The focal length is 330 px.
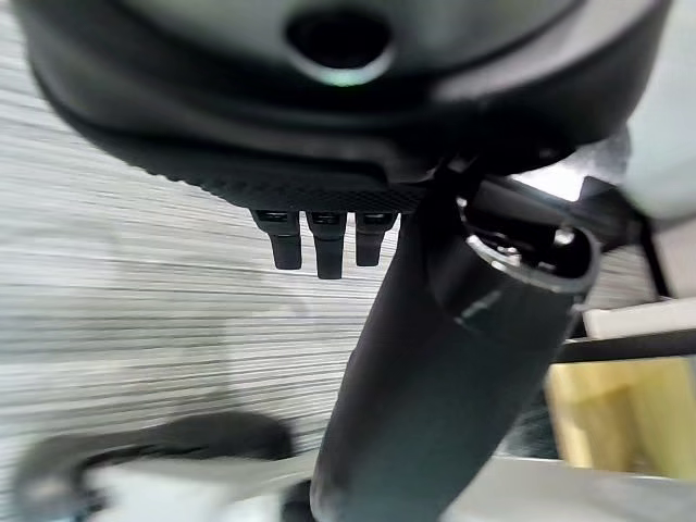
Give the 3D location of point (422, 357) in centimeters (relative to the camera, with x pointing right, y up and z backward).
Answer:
(1.1, -1.5, -6.1)

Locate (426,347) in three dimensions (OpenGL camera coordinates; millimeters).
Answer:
(12, -13, -60)

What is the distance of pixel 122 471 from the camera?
21.5 centimetres

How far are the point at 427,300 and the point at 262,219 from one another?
0.242 feet

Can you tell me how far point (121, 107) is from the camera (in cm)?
4.5

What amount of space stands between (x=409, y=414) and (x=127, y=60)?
0.07 meters

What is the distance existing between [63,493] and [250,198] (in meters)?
0.25

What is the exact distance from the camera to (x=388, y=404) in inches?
2.69

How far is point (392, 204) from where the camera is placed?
0.08m

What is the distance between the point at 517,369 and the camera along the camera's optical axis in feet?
0.19

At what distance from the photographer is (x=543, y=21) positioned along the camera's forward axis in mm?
37

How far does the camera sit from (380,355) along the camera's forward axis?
69mm

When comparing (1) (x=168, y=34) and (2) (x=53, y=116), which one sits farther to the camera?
(2) (x=53, y=116)

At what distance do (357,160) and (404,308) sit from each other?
0.03 meters

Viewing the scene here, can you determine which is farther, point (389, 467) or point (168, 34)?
point (389, 467)

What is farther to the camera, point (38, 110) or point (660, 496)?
point (38, 110)

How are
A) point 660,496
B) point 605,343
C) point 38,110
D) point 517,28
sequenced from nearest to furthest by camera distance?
point 517,28
point 660,496
point 38,110
point 605,343

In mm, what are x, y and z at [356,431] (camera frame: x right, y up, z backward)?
(-2, -37, -77)

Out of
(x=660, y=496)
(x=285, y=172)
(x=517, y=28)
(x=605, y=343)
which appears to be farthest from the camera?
(x=605, y=343)

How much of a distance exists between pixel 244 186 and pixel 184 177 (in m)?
0.01

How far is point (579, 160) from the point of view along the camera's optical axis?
0.06 metres

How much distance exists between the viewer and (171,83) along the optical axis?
0.04 meters

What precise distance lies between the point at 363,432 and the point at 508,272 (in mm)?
49
